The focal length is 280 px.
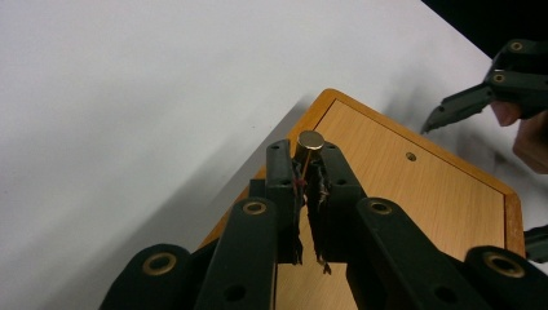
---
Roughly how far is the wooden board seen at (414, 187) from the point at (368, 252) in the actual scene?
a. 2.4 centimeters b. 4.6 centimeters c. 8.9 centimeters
c
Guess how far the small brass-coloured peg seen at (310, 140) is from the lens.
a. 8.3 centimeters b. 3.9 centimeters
a
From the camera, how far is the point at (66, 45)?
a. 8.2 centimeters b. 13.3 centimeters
b
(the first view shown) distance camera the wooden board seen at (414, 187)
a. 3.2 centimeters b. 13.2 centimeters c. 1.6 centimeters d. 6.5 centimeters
b
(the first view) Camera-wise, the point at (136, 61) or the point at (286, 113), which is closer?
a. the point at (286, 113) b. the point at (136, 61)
b
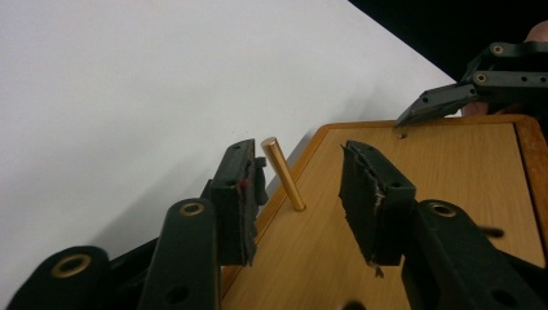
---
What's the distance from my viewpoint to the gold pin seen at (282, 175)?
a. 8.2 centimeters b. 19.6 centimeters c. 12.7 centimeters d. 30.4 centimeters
c
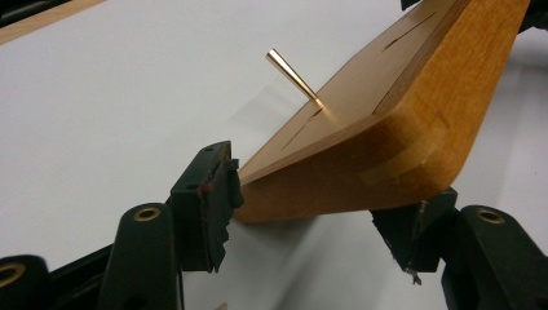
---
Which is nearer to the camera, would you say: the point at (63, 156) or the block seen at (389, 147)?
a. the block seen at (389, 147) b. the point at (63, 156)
a
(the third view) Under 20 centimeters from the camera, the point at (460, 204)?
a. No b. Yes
b
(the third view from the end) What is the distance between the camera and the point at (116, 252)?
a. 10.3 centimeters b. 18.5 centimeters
a
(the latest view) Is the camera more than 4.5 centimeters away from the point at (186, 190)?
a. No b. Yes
b
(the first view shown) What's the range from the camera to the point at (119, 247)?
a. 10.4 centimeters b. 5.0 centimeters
a
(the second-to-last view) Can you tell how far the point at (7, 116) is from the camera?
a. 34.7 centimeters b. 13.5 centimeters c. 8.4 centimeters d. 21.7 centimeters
b
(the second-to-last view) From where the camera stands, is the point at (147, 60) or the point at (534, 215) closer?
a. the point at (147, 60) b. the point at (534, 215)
b
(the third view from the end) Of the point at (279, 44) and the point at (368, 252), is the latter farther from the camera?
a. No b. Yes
a
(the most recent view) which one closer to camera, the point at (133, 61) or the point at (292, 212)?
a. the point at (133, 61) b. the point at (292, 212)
b
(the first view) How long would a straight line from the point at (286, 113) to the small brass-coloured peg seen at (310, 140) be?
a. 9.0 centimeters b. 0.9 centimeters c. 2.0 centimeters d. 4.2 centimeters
a
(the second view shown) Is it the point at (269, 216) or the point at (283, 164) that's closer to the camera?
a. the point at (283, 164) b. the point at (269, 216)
a
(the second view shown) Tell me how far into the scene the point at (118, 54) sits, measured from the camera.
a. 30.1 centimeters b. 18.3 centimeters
b
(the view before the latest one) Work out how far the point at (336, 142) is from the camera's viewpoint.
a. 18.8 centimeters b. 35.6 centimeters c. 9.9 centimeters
a
